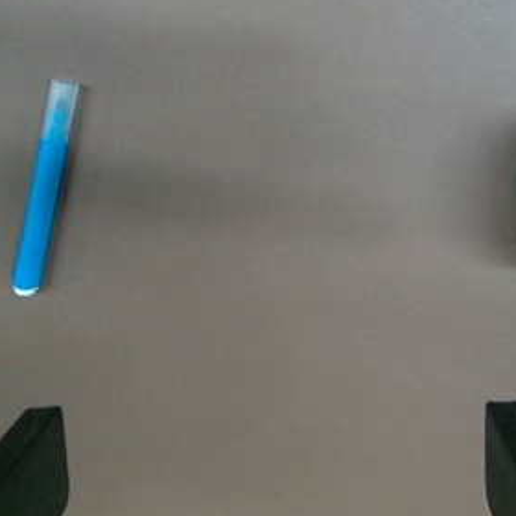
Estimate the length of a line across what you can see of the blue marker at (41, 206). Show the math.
True span ≈ 13.2 cm
Endpoints: (24, 296), (66, 81)
Span in pixels = √((66 − 24)² + (296 − 81)²) = 219 px
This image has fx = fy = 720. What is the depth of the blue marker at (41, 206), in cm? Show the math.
Distance from the camera = focal length × true span ÷ span in pixels = 720 × 13.2 ÷ 219 = 43.4 cm
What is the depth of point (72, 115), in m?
0.409
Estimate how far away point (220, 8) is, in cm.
39.7
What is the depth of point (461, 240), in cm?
42.1
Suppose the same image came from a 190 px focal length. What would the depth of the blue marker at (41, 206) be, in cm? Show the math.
Distance from the camera = focal length × true span ÷ span in pixels = 190 × 13.2 ÷ 219 = 11.5 cm
